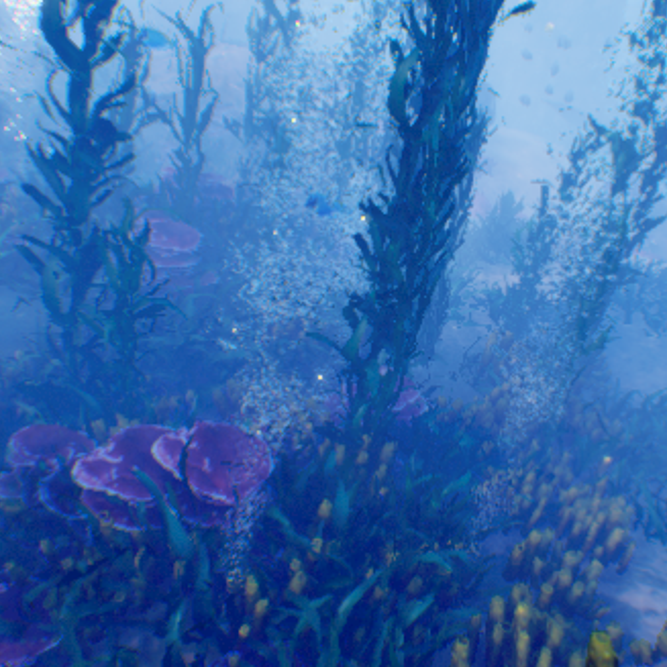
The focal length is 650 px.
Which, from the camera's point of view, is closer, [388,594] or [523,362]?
[388,594]

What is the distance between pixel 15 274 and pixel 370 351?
6306mm

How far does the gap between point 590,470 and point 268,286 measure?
21.3ft

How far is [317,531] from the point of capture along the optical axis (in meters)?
6.50

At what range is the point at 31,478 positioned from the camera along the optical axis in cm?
721

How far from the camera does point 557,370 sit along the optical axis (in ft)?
35.7

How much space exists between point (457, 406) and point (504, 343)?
2.56m

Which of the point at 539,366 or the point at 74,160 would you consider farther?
the point at 539,366

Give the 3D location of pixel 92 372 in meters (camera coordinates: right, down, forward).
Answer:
(-3.06, 0.49, 9.43)

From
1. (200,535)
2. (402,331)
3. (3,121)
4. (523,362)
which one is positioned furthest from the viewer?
(3,121)

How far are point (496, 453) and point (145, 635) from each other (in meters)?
5.31

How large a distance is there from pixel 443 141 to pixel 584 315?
12.3 ft

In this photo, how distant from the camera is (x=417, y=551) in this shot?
6.23 m

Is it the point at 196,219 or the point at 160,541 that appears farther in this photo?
the point at 196,219

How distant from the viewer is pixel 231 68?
21602 millimetres

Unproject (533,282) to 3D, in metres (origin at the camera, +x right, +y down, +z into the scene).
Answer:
(4.06, -1.03, 12.52)

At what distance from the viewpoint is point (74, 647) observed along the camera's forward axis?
5.72 m

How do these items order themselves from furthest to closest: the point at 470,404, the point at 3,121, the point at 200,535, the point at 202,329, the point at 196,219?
the point at 3,121 > the point at 196,219 > the point at 202,329 > the point at 470,404 > the point at 200,535

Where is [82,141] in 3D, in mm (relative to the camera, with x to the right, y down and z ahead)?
(-2708, -2176, 7892)

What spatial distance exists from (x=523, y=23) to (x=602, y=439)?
39.9 m

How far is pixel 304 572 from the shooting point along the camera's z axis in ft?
19.8

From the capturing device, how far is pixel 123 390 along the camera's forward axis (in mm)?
8725

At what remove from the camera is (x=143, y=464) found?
6.73 m
